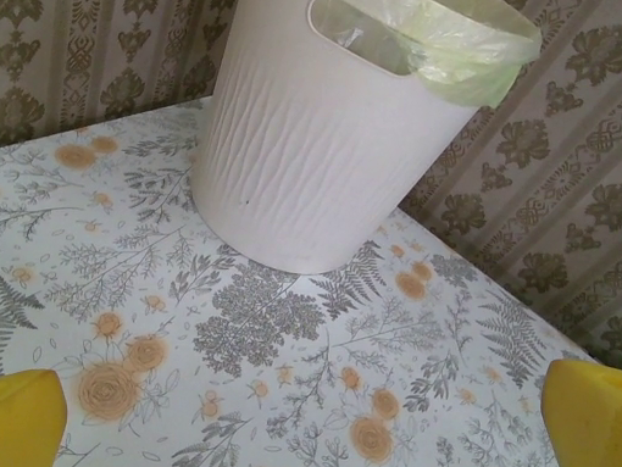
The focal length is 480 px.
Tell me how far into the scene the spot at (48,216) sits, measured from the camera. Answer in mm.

The z-distance from the camera to the spot at (48,216) is 426mm.

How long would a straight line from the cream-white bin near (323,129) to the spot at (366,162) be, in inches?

The spot at (366,162) lies at a distance from the cream-white bin near (323,129) of about 2.0in.

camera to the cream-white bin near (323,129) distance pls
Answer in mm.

Seen from the camera, the cream-white bin near (323,129) lies at a depth of 378mm.

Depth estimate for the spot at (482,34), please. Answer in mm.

The camera is separated from the spot at (482,34) by 324mm.

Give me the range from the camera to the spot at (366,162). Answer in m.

The camera is separated from the spot at (366,162) by 0.404m.

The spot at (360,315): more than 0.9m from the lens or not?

Nope

